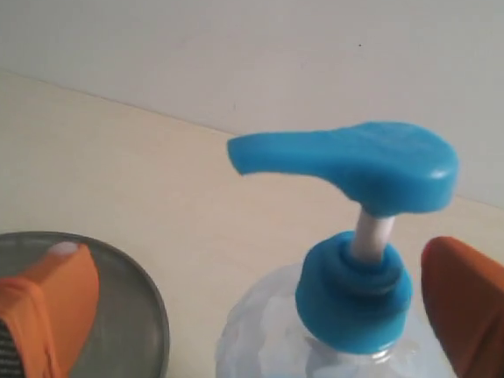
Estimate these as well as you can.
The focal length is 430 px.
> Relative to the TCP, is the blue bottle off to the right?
yes
